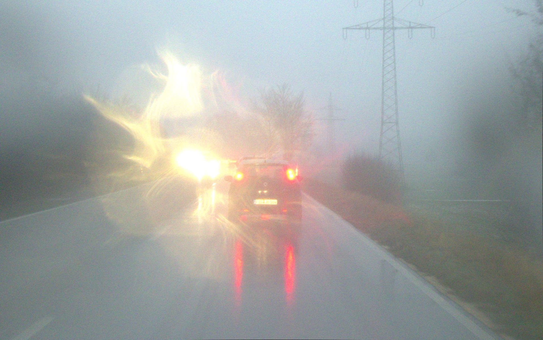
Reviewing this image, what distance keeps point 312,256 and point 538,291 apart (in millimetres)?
10819

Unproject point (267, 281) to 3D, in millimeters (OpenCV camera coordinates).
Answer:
(-56, 2441, 20736)

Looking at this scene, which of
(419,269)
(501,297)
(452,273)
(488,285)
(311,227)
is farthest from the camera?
(311,227)

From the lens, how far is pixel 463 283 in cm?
1116

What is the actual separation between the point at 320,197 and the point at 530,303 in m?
11.5

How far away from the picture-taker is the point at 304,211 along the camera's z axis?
2070cm

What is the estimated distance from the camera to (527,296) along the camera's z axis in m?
9.93

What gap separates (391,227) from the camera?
19120mm

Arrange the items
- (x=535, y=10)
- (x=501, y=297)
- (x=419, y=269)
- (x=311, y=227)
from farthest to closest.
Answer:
(x=535, y=10) → (x=311, y=227) → (x=419, y=269) → (x=501, y=297)

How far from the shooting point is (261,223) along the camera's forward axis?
2080cm

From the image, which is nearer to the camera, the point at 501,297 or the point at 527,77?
the point at 501,297

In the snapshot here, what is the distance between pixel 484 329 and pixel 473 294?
1804 mm

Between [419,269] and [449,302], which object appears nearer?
[449,302]

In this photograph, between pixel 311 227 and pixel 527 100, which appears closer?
pixel 311 227

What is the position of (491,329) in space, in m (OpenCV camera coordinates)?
(2.01, 1.46, 8.79)

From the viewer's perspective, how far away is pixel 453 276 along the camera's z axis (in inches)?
476

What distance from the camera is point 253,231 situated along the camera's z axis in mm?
20714

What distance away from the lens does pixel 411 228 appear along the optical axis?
19115 mm

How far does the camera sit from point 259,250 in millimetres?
20703

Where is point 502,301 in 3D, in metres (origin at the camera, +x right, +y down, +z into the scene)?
(2.41, 1.38, 10.03)

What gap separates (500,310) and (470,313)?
1.17 ft

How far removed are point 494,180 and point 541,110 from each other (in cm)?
1216

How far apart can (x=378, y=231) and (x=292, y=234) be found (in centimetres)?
230
